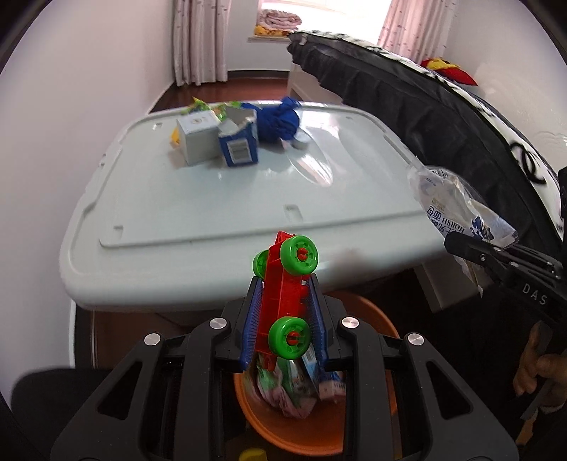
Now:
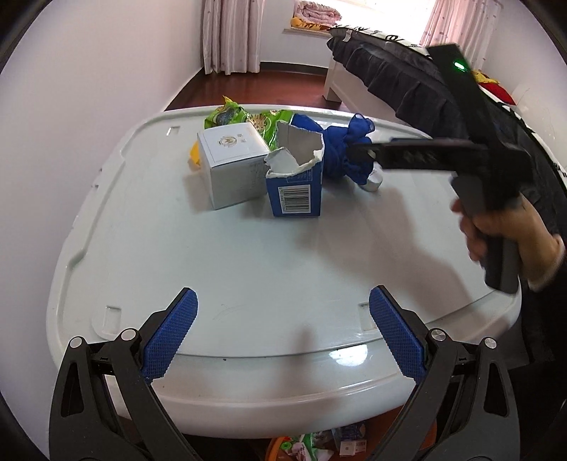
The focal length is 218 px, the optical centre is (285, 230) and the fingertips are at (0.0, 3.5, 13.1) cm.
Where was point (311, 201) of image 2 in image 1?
[250, 151]
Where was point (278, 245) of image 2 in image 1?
[231, 181]
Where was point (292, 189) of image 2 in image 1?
[235, 144]
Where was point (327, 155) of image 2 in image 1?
[261, 124]
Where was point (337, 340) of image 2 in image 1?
[268, 227]
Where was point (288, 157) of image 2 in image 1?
[232, 123]
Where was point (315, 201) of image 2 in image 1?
[253, 151]
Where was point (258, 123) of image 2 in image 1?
[217, 111]
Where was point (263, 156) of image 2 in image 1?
[217, 126]
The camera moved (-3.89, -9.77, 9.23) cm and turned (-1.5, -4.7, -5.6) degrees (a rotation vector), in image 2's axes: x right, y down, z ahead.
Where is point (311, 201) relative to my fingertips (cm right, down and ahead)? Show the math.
Same point in image 1: (250, 151)
Lens distortion: too large to triangulate
Depth ≈ 20.5 cm
Right of the camera = (x − centre x) × depth ÷ focal length = (311 − 285) × 20.5 ÷ 218 = 2.4 cm
Down from the camera = (y − centre y) × depth ÷ focal length = (201 − 230) × 20.5 ÷ 218 = -2.7 cm
From the fingertips = (right, down, depth) − fingertips = (2.4, -2.7, 20.5) − (0.0, 3.5, 13.1) = (2.4, -6.2, 7.4) cm
Between the fingers? no
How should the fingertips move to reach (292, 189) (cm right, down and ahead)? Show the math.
Same point in image 1: (235, 144)
Lens distortion: too large to triangulate
Depth ≈ 19.2 cm
Right of the camera = (x − centre x) × depth ÷ focal length = (292 − 285) × 19.2 ÷ 218 = 0.6 cm
Down from the camera = (y − centre y) × depth ÷ focal length = (189 − 230) × 19.2 ÷ 218 = -3.6 cm
From the fingertips = (right, down, depth) − fingertips = (0.6, -3.6, 19.2) − (0.0, 3.5, 13.1) = (0.6, -7.1, 6.1) cm
Between the fingers? no
